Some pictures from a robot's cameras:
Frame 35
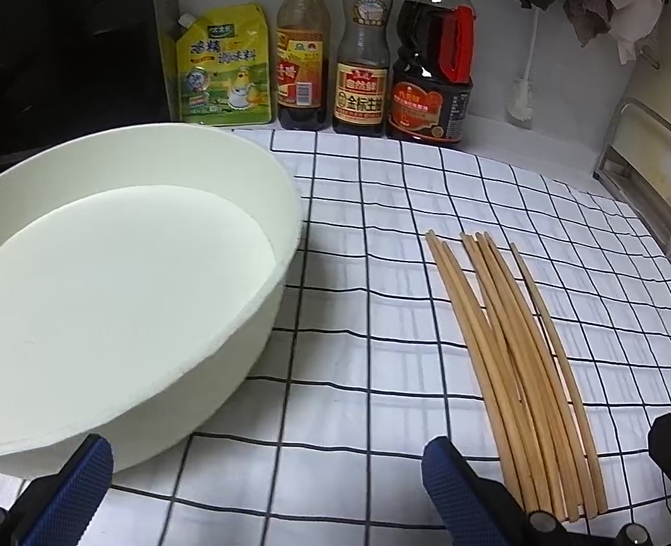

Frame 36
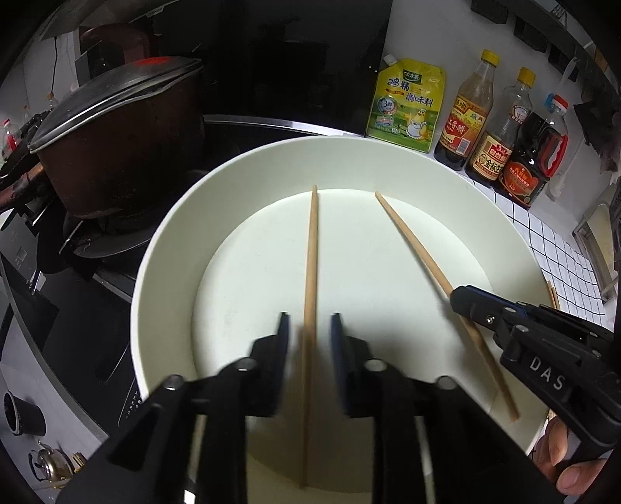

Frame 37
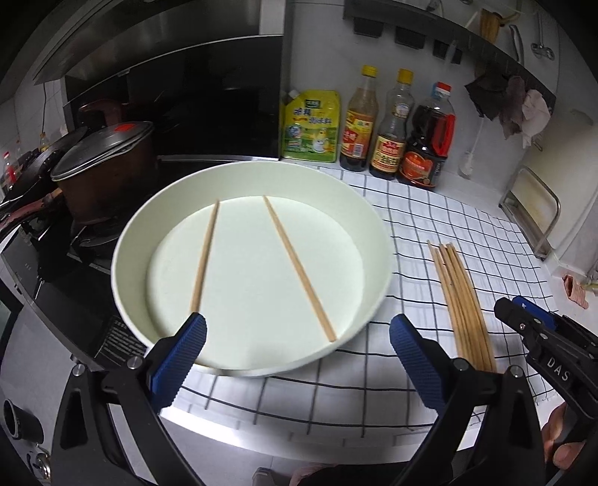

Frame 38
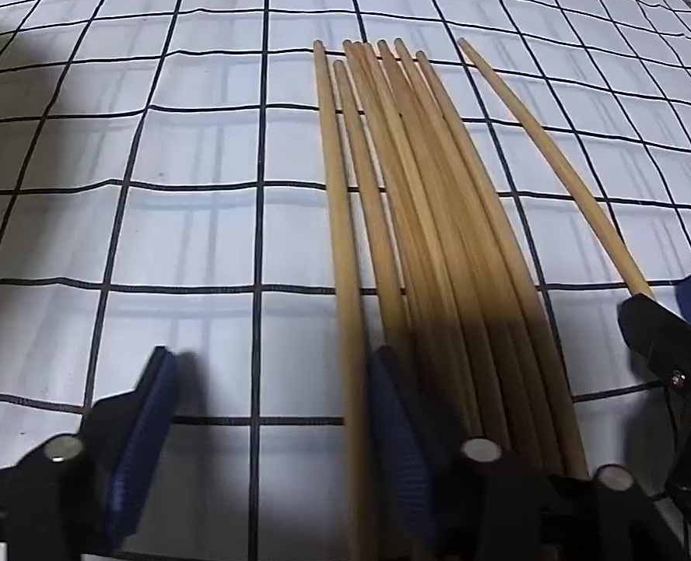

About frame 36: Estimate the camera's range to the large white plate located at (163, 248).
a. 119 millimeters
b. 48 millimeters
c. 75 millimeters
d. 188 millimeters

a.

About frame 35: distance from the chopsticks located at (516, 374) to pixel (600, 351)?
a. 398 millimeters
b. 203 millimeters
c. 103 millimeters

c.

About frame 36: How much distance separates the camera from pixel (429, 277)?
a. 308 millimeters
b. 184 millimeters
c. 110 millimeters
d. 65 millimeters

b.

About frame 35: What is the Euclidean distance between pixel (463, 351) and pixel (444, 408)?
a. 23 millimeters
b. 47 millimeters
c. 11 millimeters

b.

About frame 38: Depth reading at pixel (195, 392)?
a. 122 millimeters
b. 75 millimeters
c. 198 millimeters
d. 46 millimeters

a.

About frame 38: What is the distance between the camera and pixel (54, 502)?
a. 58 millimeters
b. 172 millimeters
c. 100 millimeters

a.

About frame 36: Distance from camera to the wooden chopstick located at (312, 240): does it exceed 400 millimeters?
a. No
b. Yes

a.

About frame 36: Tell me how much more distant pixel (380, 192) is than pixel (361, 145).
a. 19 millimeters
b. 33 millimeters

b.

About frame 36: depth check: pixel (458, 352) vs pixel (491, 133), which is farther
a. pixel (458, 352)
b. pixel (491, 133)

b.

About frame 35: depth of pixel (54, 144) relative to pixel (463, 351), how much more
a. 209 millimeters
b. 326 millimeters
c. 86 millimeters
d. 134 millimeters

a.

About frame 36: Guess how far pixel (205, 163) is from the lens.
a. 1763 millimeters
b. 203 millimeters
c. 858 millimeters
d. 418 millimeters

b.

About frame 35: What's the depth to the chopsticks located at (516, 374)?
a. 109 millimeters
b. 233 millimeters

b.

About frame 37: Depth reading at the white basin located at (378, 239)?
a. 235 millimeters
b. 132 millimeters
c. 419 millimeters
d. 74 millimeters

a.

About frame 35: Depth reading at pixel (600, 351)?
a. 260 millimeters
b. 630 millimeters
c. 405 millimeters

a.

